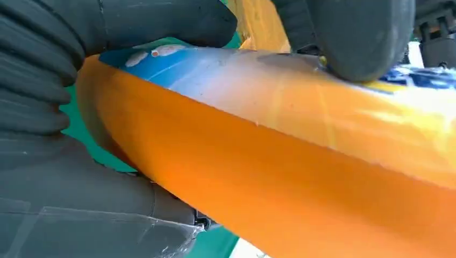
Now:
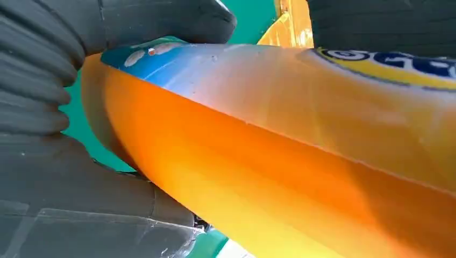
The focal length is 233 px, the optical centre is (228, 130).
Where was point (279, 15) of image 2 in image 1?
[243, 40]
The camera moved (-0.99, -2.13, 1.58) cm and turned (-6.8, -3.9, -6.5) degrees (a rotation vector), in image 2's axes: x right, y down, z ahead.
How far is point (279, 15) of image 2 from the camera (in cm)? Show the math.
Match in image 1: (243, 40)
Lens distortion: small
Corrected for the turn = (243, 40) rotated by (6.8, 3.9, 6.5) degrees = (273, 9)
Shift in x = 273 − 279 = -6 px, too small to triangulate
Depth ≈ 43.9 cm
